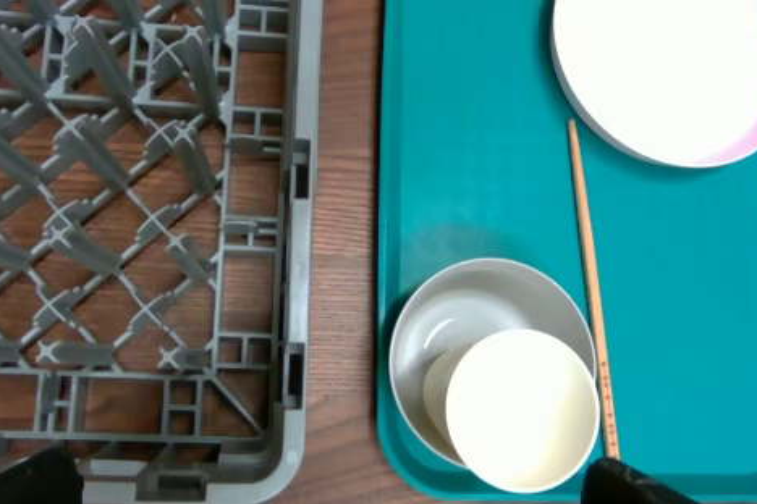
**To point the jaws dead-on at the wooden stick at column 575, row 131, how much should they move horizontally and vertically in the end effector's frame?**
Right 16.8 centimetres and up 1.3 centimetres.

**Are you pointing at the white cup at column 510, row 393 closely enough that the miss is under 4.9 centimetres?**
Nope.

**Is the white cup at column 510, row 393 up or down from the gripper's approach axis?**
Down.

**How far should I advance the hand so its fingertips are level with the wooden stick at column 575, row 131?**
30.6 centimetres.

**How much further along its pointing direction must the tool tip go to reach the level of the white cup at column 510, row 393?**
13.3 centimetres.

